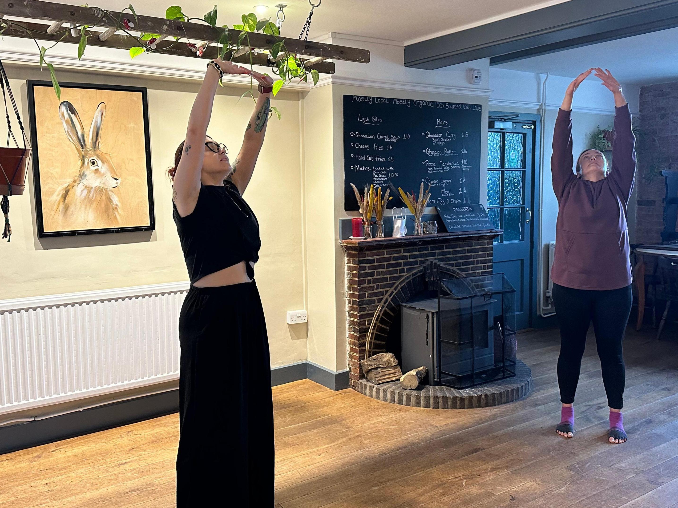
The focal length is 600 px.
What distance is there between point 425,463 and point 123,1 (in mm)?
3082

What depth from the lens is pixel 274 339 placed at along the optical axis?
4.72m

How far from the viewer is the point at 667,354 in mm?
5460

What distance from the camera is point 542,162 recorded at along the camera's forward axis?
6.34 m

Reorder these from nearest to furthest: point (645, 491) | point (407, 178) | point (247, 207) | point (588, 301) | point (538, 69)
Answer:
1. point (247, 207)
2. point (645, 491)
3. point (588, 301)
4. point (407, 178)
5. point (538, 69)

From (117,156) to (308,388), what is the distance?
223 centimetres

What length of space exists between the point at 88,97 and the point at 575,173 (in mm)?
3108

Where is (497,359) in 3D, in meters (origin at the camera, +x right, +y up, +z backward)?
(1.18, -0.79, -4.51)

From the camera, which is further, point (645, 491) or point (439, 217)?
point (439, 217)

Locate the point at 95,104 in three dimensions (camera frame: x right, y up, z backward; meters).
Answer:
(-1.55, 0.96, -3.74)

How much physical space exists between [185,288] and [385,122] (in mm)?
1974

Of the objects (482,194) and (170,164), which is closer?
(170,164)

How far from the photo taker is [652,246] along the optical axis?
6.24 m

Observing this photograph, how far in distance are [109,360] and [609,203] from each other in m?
3.19

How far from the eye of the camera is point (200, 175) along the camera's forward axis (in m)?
2.18

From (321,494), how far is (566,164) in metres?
2.35

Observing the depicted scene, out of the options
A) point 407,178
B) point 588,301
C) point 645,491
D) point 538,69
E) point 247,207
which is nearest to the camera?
point 247,207

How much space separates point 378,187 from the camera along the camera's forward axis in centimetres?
462

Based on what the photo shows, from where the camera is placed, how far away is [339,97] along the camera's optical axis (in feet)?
14.4

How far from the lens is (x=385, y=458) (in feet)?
11.2

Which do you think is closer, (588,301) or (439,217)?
(588,301)

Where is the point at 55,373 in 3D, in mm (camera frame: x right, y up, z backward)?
(-1727, -727, -3563)

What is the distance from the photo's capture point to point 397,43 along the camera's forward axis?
4574 mm
